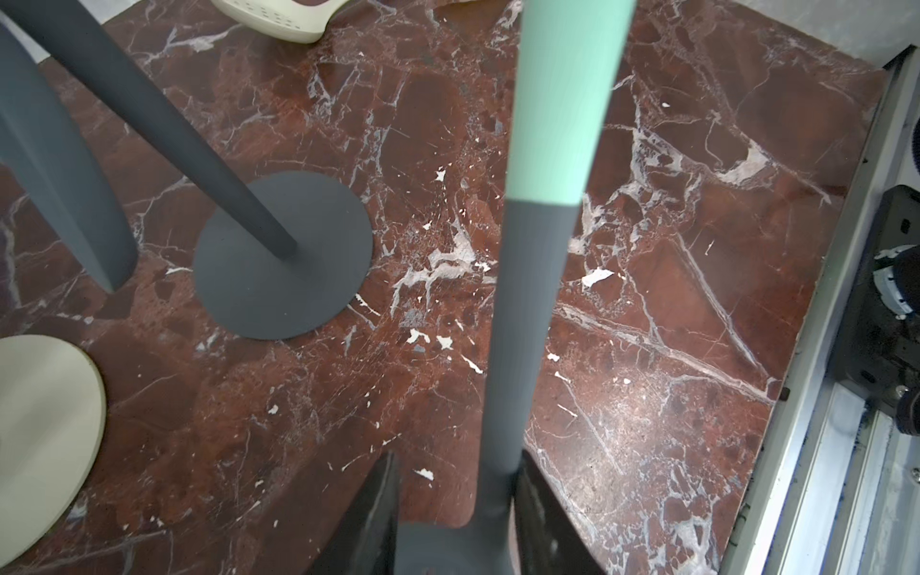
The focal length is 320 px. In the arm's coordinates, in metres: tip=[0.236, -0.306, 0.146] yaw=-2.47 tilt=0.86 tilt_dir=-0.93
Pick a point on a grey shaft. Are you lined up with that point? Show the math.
Grey shaft: at (132, 90)
Where the gripper would land if lowered straight down: (451, 446)
Gap right in the picture ≈ -0.130 m
Gap up in the picture ≈ 0.127 m
Picture right, in the arm's axes = (cos(yaw), sin(yaw)) = (cos(-2.47), sin(-2.47)) = (-0.783, -0.622)
Picture up, in the arm's axes = (-sin(yaw), cos(yaw)) = (0.622, -0.783)
Move = gap right × picture right + gap up × picture up = -0.130 × (-0.783, -0.622) + 0.127 × (0.622, -0.783) = (0.181, -0.019) m
Goal = tip + move = (0.236, -0.306) + (0.181, -0.019) = (0.417, -0.325) m
Distance to move = √(0.181² + (-0.019)²) = 0.182 m
Lined up (within 0.02 m)? 0.182 ≥ 0.02, so no
